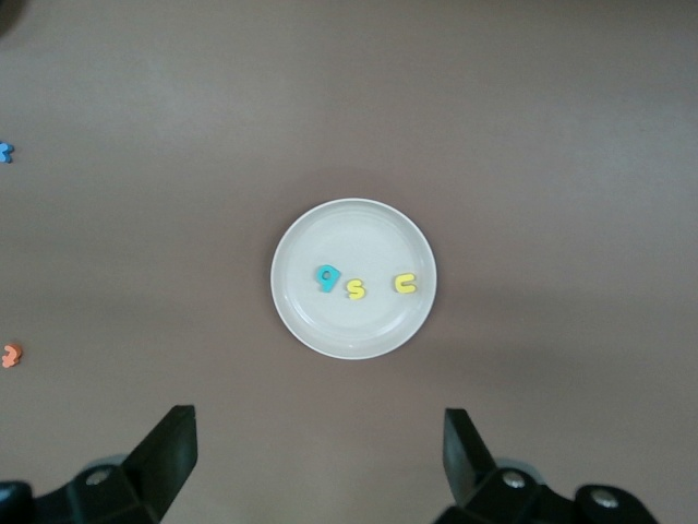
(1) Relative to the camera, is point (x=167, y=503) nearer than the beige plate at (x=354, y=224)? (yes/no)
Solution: yes
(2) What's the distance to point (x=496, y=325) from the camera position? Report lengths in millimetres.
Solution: about 541 millimetres
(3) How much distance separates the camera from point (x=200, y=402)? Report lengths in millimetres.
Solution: about 565 millimetres
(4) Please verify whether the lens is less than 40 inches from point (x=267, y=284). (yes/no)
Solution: yes
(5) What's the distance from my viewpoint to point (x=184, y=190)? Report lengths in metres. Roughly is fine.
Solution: about 0.51 metres
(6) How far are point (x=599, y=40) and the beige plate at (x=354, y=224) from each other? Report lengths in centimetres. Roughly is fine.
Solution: about 35 centimetres
